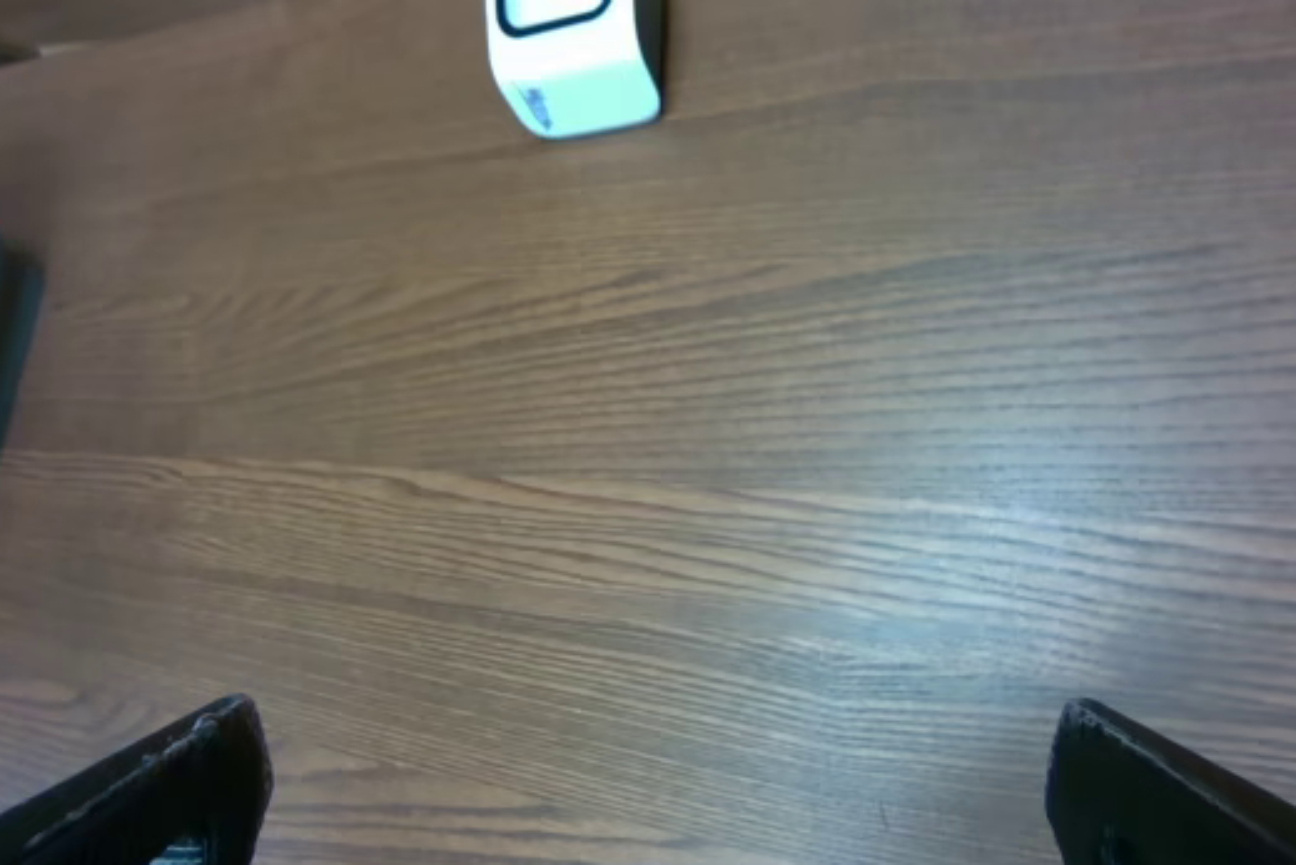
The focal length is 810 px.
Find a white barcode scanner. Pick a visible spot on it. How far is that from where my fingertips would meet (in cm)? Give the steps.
Where the fingertips would meet: at (651, 741), depth ≈ 9.5 cm
White barcode scanner: at (574, 48), depth ≈ 43.1 cm
Forward = object depth − fingertip depth = 43.1 − 9.5 = 33.6 cm
Right of the fingertips ≈ -4.2 cm
Down from the fingertips ≈ -24.7 cm
Total distance = √(forward² + right² + down²) = √(33.6² + (-4.2)² + (-24.7)²) = 41.9 cm
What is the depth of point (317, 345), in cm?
53.4
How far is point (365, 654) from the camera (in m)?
0.462
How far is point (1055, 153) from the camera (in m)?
0.382
